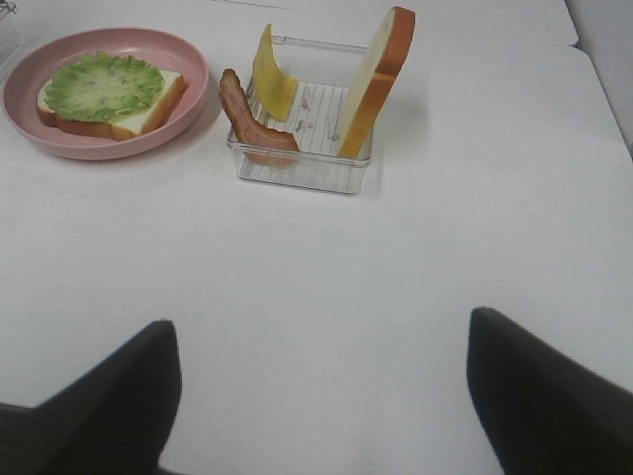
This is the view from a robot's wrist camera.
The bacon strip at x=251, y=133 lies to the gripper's left.
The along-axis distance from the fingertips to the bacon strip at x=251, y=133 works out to 360 mm.
